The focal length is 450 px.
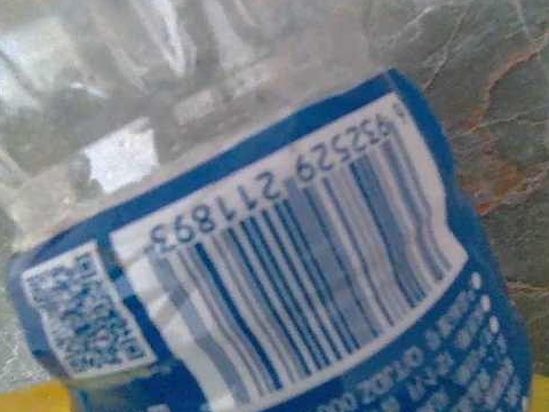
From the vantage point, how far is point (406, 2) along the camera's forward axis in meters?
0.079

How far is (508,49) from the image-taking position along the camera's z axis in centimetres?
7.5

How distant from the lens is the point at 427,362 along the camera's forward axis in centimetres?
5.3

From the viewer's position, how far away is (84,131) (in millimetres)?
109

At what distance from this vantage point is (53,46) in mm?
106

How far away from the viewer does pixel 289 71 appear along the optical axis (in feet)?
0.285

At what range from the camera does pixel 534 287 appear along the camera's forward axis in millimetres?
85

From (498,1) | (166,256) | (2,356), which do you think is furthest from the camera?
(2,356)

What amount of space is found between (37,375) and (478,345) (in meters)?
0.152

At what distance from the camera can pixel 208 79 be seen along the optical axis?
9.3 centimetres

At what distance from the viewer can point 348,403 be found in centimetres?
5.0

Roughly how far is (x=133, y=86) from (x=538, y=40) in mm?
80

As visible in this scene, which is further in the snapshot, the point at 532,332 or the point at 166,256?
the point at 532,332

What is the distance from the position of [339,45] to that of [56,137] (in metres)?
0.072

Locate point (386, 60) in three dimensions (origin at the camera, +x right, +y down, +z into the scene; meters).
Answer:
(0.021, -0.027, 0.083)

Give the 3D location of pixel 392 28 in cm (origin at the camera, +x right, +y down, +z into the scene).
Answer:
(2.2, -3.3, 8.1)

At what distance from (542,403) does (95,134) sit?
107 mm

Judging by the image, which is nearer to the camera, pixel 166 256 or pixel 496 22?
pixel 166 256

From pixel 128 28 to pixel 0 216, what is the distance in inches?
2.98

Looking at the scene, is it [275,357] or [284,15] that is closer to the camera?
[275,357]

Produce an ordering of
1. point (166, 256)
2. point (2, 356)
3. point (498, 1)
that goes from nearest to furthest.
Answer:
point (166, 256)
point (498, 1)
point (2, 356)

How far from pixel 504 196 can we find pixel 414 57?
31 mm

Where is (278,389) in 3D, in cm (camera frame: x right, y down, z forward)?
(0.0, 2.1, 5.0)
